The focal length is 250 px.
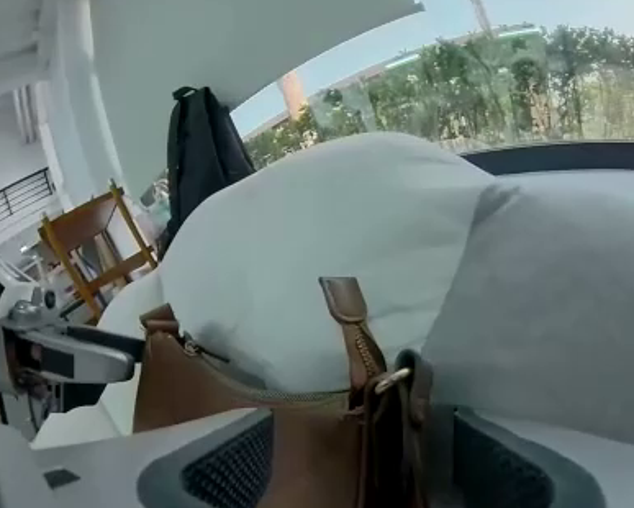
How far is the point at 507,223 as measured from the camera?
10.4cm

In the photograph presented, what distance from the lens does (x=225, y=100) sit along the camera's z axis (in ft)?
2.233

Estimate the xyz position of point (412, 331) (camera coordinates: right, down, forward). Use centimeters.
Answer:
(5.9, 4.8, 14.0)

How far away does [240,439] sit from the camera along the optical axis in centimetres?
6.6

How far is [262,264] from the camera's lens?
24.5cm

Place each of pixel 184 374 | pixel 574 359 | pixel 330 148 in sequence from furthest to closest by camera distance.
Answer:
1. pixel 330 148
2. pixel 184 374
3. pixel 574 359

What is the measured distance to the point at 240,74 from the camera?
2.011 feet

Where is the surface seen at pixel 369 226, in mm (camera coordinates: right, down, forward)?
(35, -19, 165)

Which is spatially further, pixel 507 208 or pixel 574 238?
pixel 507 208

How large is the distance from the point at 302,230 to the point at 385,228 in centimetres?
8.0

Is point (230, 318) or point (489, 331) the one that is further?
point (230, 318)

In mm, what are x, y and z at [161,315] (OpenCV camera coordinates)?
(-134, 49, 195)

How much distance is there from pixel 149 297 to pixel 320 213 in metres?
0.360

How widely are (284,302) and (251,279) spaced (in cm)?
5.9

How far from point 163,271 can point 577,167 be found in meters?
0.768

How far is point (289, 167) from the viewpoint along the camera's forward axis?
258mm

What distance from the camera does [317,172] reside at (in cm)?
21.6

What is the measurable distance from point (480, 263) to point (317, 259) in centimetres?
11.8

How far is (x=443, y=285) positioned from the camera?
0.136 metres

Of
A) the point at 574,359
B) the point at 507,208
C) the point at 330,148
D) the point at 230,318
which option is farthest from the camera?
the point at 230,318

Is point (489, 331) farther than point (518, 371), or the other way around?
point (489, 331)

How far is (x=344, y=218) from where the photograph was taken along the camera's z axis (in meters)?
0.181

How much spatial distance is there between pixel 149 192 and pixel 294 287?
54.77 inches
